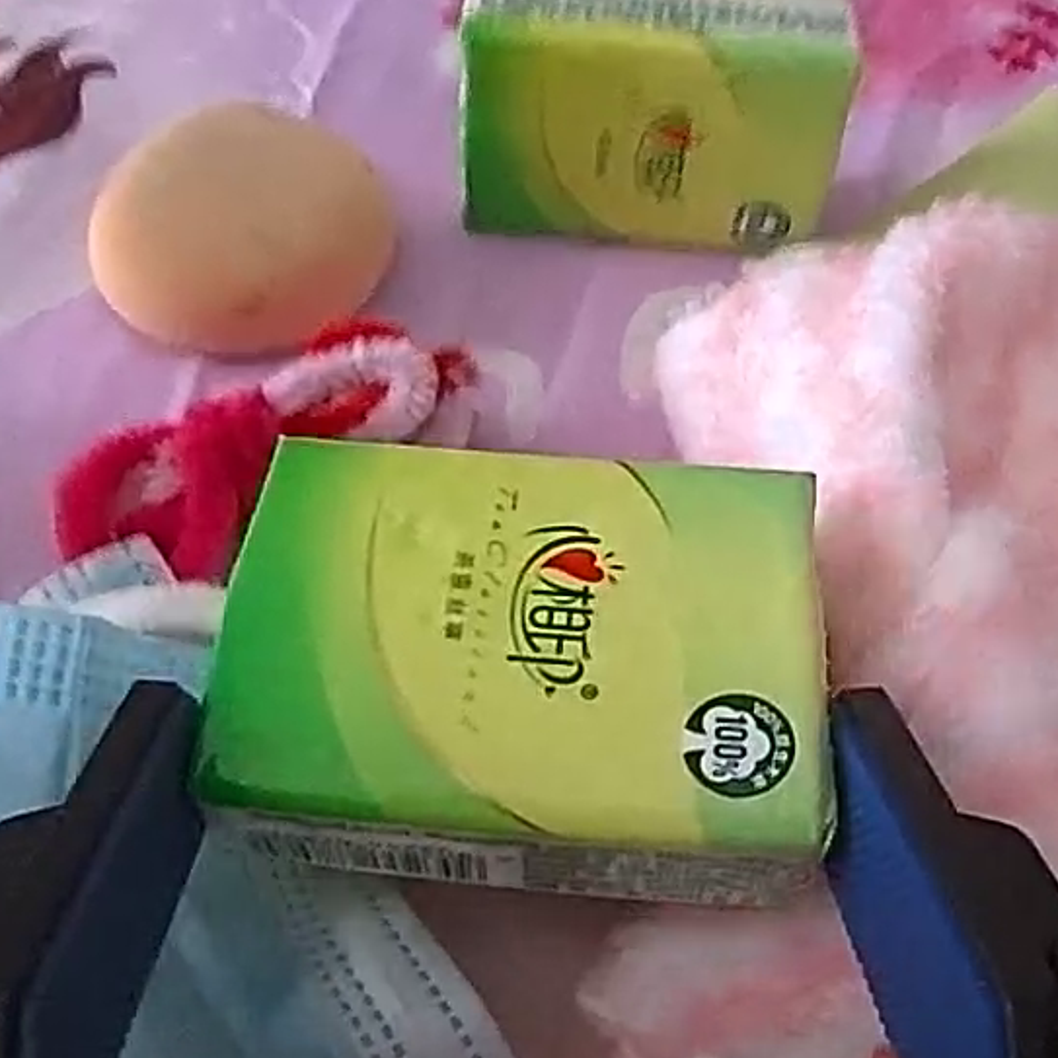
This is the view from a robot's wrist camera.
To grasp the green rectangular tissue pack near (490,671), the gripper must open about 6 cm.
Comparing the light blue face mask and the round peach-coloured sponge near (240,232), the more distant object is the round peach-coloured sponge.
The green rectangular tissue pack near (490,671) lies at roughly 12 cm from the camera.
